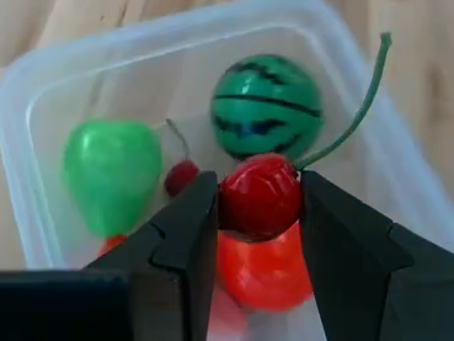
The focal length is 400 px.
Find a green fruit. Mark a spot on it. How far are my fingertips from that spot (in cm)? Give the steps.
Where the fingertips would meet: pixel (265, 193), depth ≈ 11.0 cm
Green fruit: pixel (113, 165), depth ≈ 18.2 cm
Ahead = object depth − fingertip depth = 18.2 − 11.0 = 7.2 cm
Right of the fingertips ≈ -6.2 cm
Down from the fingertips ≈ 0.0 cm
Straight-line distance = √(ahead² + right² + down²) = √(7.2² + (-6.2)² + 0.0²) = 9.5 cm
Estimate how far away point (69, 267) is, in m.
0.206
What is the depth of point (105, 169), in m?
0.182
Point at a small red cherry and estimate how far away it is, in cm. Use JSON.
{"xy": [260, 197], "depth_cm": 9.7}
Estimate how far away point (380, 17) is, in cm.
30.8
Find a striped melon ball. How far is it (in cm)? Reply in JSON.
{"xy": [265, 108], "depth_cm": 19.2}
